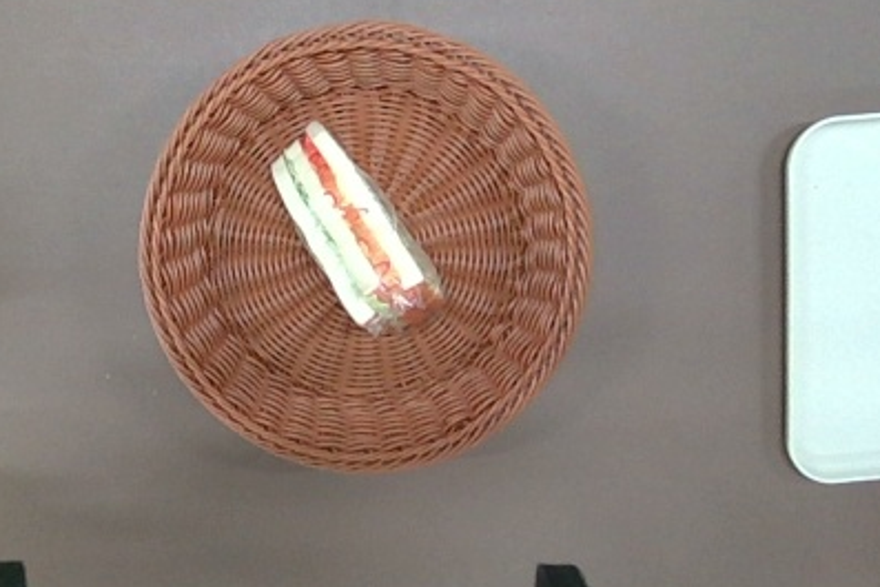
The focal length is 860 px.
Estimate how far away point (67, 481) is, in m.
0.644
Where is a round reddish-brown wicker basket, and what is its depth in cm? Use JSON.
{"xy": [462, 147], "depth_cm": 58.4}
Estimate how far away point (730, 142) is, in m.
0.596
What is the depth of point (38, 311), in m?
0.622
